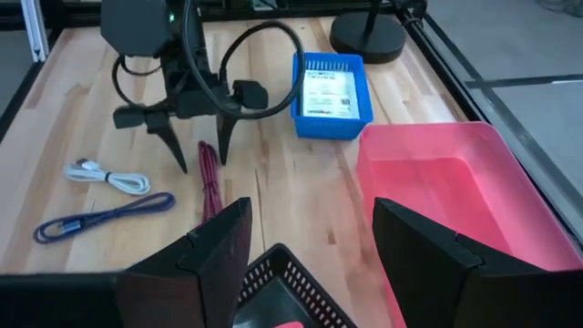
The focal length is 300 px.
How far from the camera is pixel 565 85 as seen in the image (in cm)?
197.0

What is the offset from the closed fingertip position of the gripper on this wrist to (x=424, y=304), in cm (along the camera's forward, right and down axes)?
(-3.3, 2.4, 1.8)

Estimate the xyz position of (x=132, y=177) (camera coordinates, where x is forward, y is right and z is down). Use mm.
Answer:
(389, -207, 19)

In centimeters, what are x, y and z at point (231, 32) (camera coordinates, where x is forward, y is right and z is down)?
(62.2, -12.2, -27.4)

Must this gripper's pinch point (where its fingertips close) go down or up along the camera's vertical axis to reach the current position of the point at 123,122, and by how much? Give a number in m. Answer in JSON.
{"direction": "up", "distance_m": 0.064}

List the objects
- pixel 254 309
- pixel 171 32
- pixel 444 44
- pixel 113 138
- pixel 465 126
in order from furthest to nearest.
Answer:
pixel 444 44
pixel 113 138
pixel 465 126
pixel 254 309
pixel 171 32

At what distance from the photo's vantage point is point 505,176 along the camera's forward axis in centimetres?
37.6

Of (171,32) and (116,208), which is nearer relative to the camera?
(171,32)

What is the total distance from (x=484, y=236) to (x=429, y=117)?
207 mm

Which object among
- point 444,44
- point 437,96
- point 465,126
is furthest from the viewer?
point 444,44

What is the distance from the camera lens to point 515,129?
67.26 inches

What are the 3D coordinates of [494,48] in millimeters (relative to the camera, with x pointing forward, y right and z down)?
(2191, 1524, -849)

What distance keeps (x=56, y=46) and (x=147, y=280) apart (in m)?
0.727

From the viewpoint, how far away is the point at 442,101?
51.9 centimetres

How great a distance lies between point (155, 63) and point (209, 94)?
12.43 inches

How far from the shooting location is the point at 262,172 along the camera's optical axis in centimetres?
41.6

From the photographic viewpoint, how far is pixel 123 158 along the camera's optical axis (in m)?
0.421

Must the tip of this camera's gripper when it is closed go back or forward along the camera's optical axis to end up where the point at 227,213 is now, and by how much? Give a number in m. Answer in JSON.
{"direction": "back", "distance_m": 0.020}

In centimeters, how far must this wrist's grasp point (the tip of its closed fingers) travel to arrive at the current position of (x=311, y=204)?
28.3

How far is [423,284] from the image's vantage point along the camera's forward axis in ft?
0.249

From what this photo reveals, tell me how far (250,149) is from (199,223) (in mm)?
131

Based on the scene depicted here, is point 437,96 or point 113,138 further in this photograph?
point 437,96

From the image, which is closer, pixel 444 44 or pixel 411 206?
pixel 411 206

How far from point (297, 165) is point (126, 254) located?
240 mm

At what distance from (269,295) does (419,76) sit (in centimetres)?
47.3

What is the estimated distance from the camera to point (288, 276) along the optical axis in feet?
1.027

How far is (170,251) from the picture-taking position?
0.217 ft
